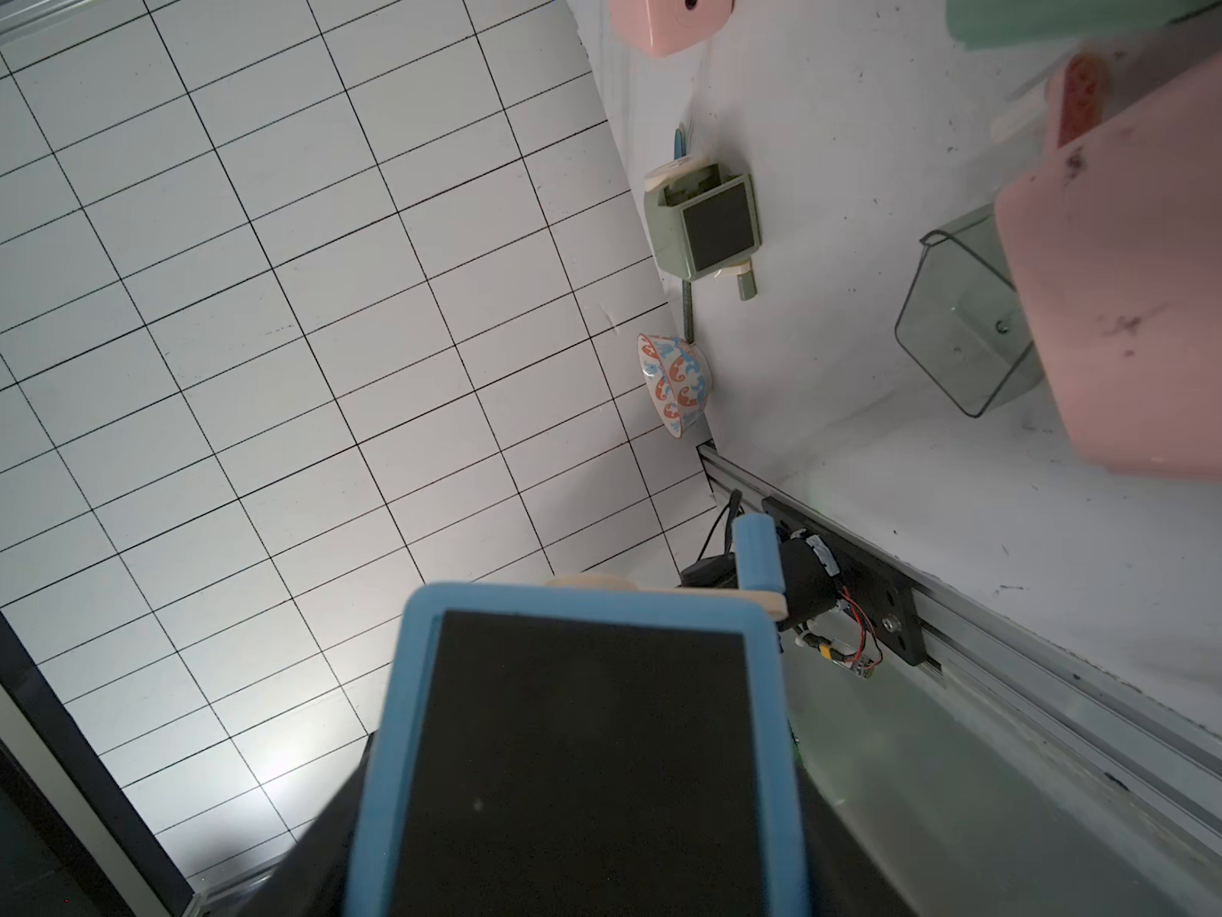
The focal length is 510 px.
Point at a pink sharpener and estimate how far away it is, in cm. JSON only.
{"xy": [1176, 277], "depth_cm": 10.0}
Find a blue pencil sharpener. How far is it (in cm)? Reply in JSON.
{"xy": [583, 755], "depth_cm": 6.7}
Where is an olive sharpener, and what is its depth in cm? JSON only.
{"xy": [709, 226], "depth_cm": 33.9}
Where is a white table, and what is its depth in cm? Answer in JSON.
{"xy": [1058, 571], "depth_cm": 22.3}
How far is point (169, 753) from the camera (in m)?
0.72
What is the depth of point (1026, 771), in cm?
30.0
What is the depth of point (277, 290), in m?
0.63
